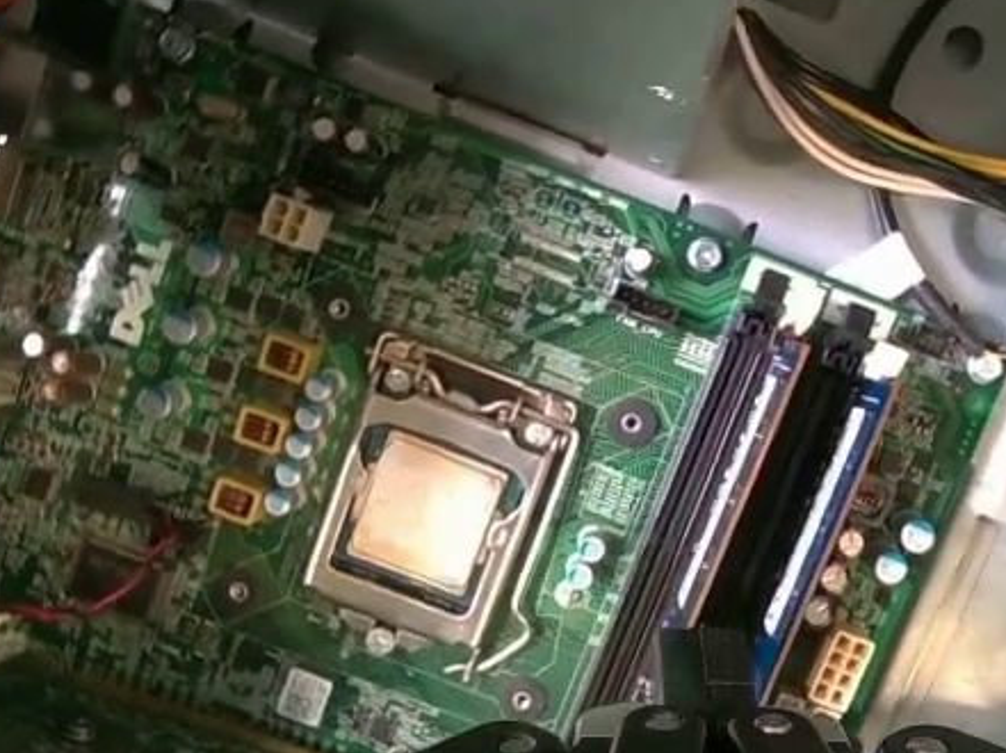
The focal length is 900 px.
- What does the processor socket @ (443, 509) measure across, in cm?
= 4.9
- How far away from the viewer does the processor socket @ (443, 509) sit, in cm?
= 21.5
